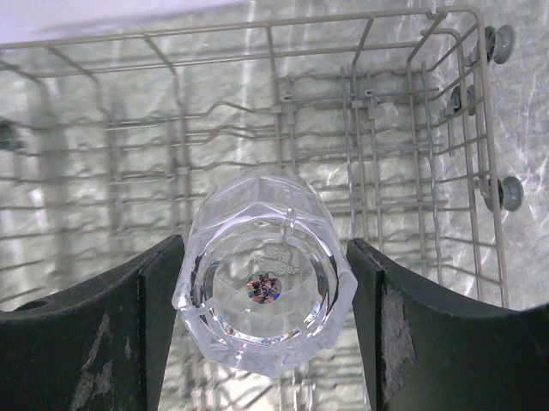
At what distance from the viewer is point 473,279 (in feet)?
1.149

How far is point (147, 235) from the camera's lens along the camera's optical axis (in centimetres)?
36.3

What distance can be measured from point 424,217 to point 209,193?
0.228 meters

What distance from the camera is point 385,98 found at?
0.354 m

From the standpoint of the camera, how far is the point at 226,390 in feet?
1.176

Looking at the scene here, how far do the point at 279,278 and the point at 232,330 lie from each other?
0.026 m

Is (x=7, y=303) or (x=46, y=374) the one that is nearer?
(x=46, y=374)

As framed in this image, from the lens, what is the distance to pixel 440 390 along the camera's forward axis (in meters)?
0.073

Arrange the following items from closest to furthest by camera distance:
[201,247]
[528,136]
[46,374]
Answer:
1. [46,374]
2. [201,247]
3. [528,136]

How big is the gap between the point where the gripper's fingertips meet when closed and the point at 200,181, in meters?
0.231

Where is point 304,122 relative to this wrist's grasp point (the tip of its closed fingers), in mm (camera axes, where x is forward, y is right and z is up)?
(208, 29, 103)

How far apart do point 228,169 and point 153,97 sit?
11.5 cm

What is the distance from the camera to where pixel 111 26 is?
1.189 feet

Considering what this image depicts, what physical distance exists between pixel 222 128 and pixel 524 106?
320 mm

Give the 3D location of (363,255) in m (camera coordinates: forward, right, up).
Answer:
(0.130, 0.032, -0.020)

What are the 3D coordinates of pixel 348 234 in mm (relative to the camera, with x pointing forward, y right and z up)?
(355, 71, -33)

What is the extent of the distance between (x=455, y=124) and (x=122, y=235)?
0.375 meters

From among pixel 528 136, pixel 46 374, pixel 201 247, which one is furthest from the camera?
pixel 528 136

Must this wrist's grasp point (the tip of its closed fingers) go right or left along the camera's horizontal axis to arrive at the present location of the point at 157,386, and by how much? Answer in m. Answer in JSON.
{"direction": "left", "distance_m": 0.038}

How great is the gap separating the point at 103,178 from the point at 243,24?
22.0 cm

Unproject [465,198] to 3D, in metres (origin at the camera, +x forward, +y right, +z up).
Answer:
(0.352, 0.194, 0.005)

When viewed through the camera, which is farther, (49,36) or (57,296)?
(49,36)

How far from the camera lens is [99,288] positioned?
85 millimetres

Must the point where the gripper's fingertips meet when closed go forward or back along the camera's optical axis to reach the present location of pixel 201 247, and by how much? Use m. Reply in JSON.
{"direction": "back", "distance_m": 0.027}

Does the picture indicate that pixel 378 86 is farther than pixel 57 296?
Yes

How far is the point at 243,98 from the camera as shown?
1.184 feet

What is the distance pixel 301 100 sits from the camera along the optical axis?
1.168 ft
